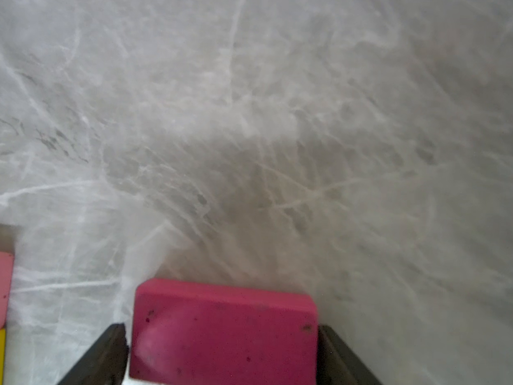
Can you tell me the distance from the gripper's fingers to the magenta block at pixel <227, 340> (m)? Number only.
0.008

